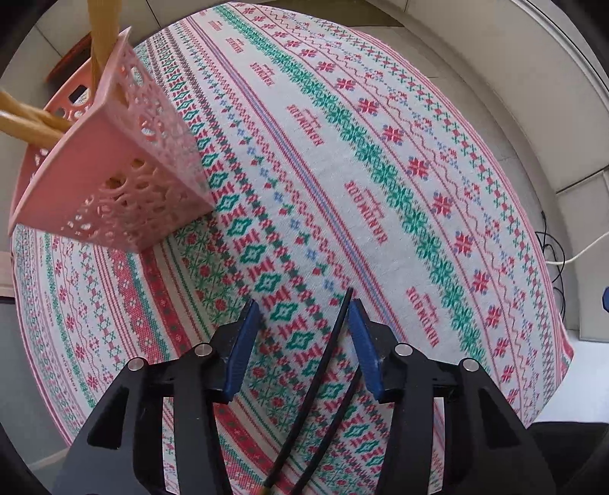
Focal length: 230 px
### What is the depth value of pixel x=412, y=109? (Unit: inches) Roughly is fine. Tell me briefly.
6 in from the camera.

### the perforated holder at pixel x=114, y=183 vs the patterned tablecloth at pixel x=381, y=160, which is further away
Answer in a sentence.
The patterned tablecloth is the farther one.

### Give me the range from the camera to pixel x=190, y=202. (Unit: inches) Roughly is fine. Tell me briefly.
4 in.

### how far away is pixel x=376, y=106 from the camera in this shot
(Unit: inches) Roughly is fine. Tell me briefly.
Roughly 6 in from the viewpoint.

